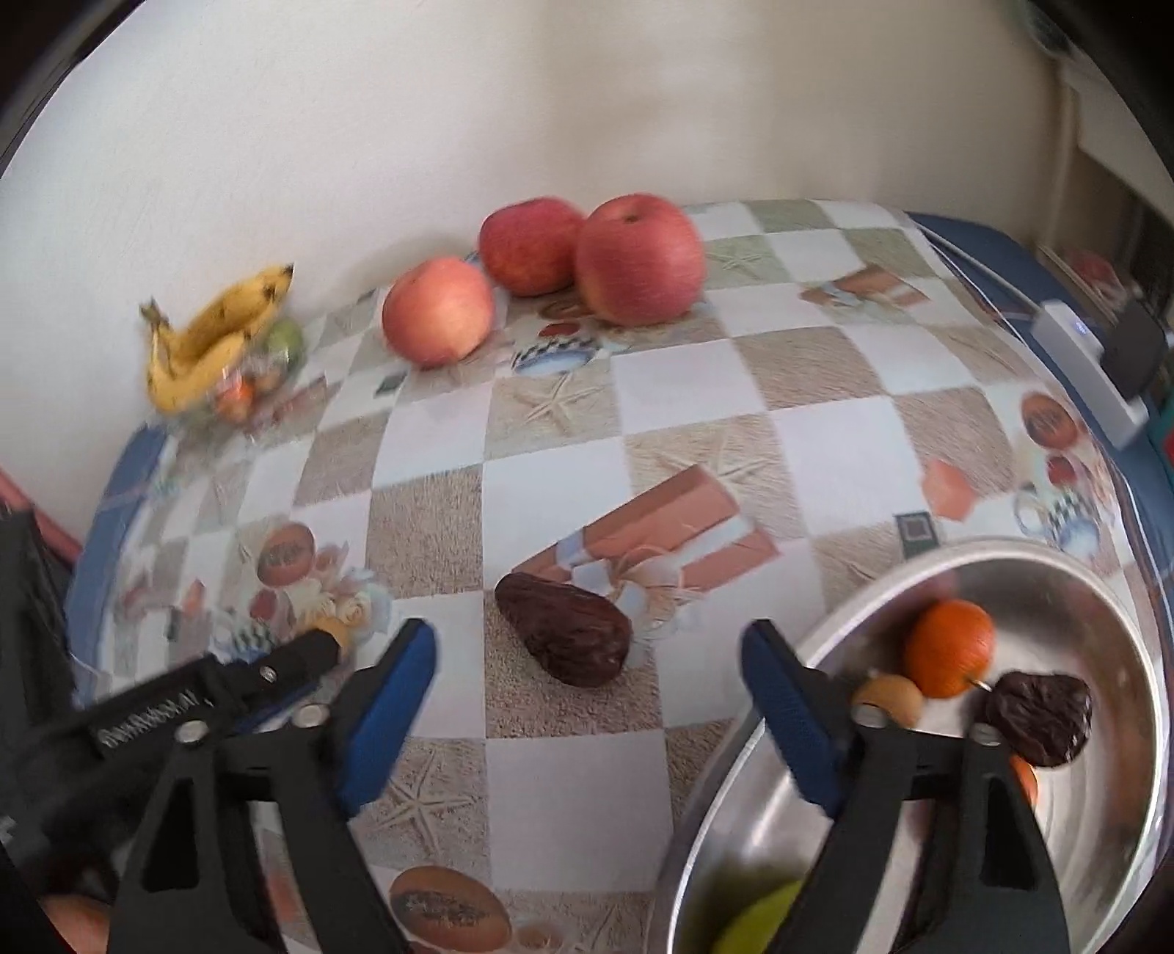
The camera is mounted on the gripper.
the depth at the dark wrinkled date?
Around 13 centimetres.
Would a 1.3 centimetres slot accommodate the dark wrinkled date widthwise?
No
